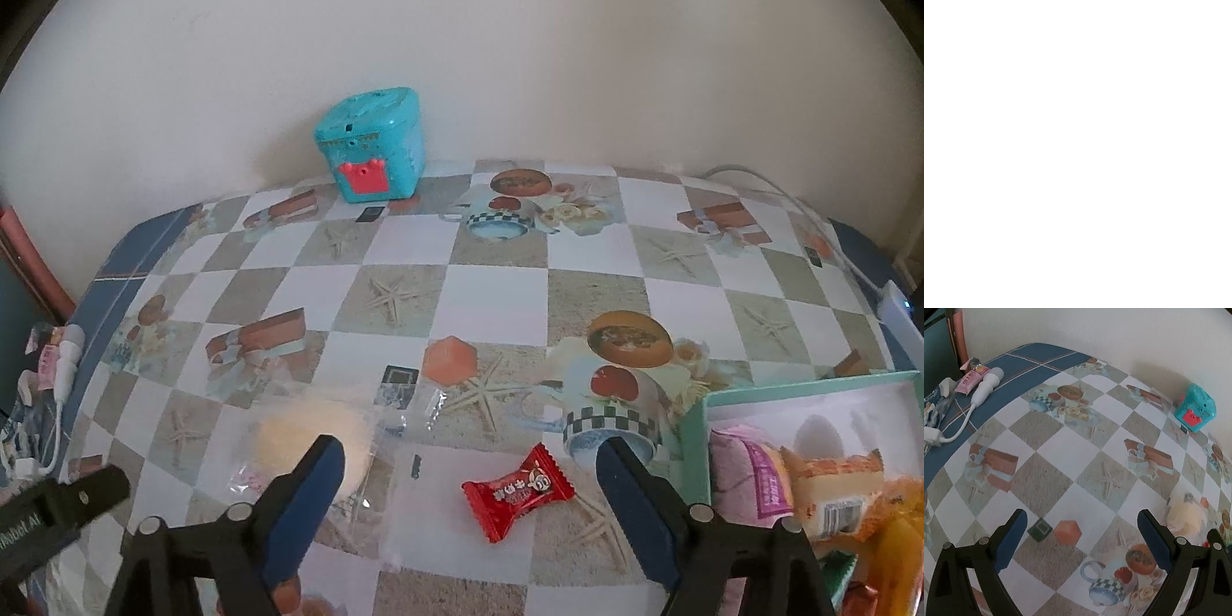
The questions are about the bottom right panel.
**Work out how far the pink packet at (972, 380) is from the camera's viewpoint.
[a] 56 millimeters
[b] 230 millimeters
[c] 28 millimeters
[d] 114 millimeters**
[b] 230 millimeters

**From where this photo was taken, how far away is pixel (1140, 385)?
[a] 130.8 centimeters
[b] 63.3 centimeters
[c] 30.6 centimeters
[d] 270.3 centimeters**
[c] 30.6 centimeters

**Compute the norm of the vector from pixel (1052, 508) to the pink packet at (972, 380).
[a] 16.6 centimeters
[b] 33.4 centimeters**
[b] 33.4 centimeters

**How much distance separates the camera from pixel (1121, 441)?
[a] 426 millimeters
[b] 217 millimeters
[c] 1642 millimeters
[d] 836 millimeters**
[b] 217 millimeters

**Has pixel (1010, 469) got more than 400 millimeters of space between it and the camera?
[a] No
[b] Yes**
[a] No

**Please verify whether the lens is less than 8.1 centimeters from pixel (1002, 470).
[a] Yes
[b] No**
[b] No

